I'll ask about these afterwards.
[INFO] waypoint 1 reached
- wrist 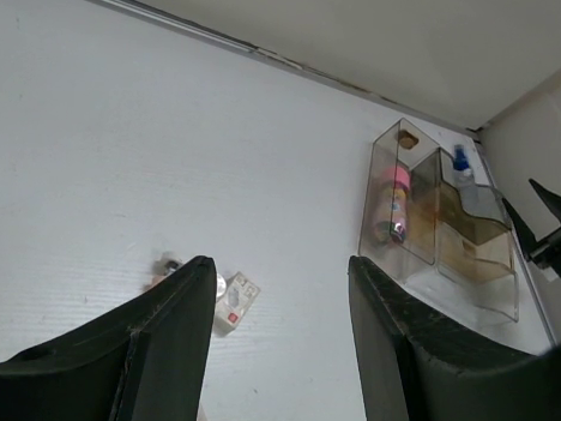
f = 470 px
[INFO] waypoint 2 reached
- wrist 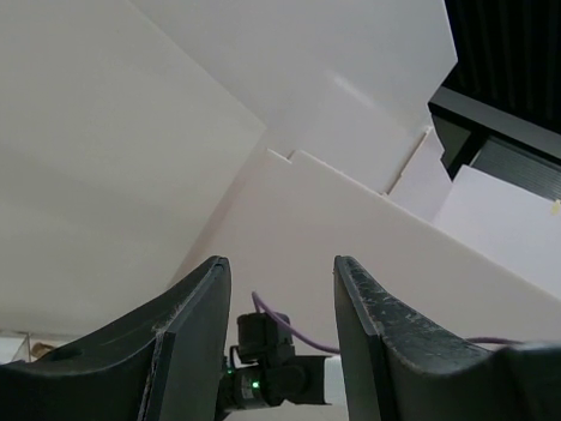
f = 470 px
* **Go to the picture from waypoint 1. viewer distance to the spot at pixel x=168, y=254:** 18 inches
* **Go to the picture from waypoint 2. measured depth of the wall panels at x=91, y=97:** 28 inches
